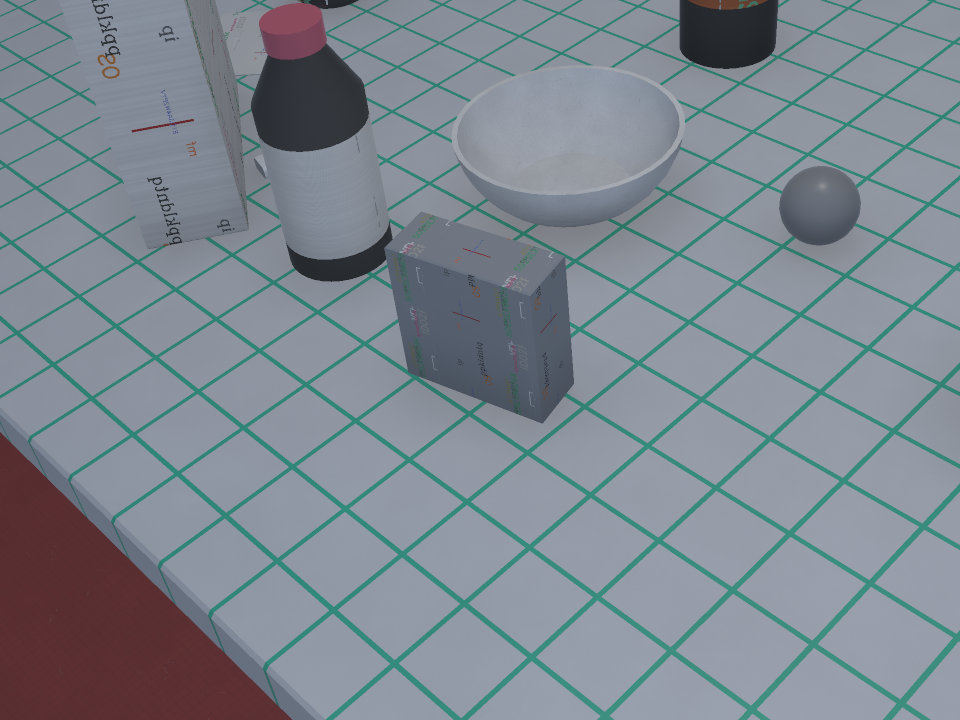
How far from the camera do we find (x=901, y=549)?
1.661 ft

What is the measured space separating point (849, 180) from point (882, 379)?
0.365ft

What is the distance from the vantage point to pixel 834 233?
0.629m

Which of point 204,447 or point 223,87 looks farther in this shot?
point 223,87

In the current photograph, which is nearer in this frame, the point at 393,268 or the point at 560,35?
the point at 393,268

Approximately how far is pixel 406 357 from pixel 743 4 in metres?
0.321

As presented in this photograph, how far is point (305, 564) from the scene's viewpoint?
1.744 feet

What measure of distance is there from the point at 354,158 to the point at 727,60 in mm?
275

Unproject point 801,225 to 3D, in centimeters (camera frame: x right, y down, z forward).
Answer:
(16.0, -6.7, 62.9)

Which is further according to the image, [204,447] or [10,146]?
[10,146]

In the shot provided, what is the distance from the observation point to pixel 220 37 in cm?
77.1

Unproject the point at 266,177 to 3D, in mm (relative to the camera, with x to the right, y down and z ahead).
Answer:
(-125, -107, 742)

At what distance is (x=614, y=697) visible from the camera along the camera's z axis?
1.545ft

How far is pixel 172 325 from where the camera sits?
2.149ft

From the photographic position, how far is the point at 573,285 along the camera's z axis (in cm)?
64.6

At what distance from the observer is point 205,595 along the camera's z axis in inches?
20.67

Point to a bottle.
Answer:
[319, 149]

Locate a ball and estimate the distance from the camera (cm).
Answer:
[820,205], 62.1 cm

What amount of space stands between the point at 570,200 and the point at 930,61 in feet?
0.922
